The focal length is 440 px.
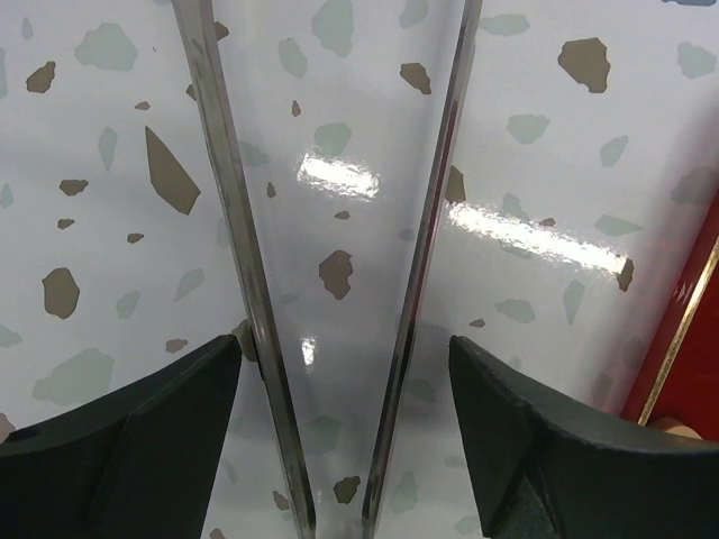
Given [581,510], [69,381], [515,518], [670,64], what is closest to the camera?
[581,510]

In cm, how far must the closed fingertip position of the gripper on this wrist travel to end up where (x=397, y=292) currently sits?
2.6

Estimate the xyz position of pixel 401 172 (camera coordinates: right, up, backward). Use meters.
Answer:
(0.012, 0.034, -0.150)

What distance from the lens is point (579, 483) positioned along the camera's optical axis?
0.060m

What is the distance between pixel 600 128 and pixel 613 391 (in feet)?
0.298

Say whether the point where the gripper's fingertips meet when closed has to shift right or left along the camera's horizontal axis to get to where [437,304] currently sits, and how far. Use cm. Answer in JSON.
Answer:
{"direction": "right", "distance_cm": 3.3}

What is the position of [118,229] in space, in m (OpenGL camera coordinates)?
(-0.090, 0.016, -0.158)

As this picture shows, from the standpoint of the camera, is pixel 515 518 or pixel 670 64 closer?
pixel 515 518

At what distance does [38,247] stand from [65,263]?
1.2 cm

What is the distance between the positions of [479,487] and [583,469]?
0.189 feet

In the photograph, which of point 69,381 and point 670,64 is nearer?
point 670,64

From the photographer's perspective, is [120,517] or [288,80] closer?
[120,517]

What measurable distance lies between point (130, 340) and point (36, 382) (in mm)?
42

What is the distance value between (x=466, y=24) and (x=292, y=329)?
0.120 meters

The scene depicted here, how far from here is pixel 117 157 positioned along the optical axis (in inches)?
6.11

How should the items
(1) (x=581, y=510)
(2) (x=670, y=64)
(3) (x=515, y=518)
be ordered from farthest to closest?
1. (2) (x=670, y=64)
2. (3) (x=515, y=518)
3. (1) (x=581, y=510)

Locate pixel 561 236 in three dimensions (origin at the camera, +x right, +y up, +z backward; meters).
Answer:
(0.066, 0.013, -0.149)

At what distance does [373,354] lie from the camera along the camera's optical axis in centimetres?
15.7

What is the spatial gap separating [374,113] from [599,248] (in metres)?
0.089

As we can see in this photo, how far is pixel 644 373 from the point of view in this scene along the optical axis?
14.7 cm

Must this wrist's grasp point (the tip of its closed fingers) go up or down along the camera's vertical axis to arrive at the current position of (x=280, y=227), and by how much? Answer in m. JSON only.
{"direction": "up", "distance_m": 0.040}

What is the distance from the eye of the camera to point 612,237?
0.148 m

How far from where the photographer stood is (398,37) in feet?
0.477

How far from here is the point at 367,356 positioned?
0.157 meters

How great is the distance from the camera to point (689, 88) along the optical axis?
14.2 cm

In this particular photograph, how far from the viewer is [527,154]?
0.482ft

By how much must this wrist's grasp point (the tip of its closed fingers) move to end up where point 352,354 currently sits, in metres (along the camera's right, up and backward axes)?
(0.003, -0.005, -0.009)
